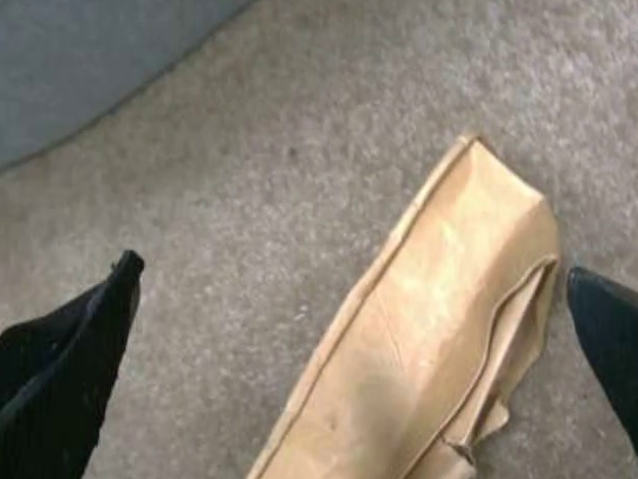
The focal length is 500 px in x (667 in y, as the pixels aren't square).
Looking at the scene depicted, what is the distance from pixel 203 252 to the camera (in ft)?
1.02

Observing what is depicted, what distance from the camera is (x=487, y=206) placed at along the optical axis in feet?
0.74

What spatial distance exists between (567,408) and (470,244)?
0.268 feet

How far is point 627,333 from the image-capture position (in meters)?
0.10

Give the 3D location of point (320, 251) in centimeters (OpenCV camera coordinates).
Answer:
(0.1, 0.6, 29.1)

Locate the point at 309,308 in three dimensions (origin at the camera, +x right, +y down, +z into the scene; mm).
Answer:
(-6, 30, 286)

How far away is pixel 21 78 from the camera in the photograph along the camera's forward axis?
0.30 m

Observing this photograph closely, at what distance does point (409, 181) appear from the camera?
0.933 feet

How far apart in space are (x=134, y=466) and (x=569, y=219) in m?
0.27

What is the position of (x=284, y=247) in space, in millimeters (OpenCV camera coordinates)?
(-21, 4, 298)

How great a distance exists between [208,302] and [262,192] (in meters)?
0.06

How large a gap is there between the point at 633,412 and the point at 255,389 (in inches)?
8.49

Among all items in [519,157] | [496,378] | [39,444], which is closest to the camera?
[39,444]

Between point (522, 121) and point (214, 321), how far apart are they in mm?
194

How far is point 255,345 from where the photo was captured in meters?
0.29

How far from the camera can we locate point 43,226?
350mm

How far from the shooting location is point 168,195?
327 mm

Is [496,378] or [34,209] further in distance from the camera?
[34,209]

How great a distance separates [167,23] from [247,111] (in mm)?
63

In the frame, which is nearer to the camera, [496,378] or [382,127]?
[496,378]

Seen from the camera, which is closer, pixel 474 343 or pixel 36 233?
pixel 474 343

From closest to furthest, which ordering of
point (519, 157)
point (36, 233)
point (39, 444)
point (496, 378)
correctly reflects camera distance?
point (39, 444) < point (496, 378) < point (519, 157) < point (36, 233)

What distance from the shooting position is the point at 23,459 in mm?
74
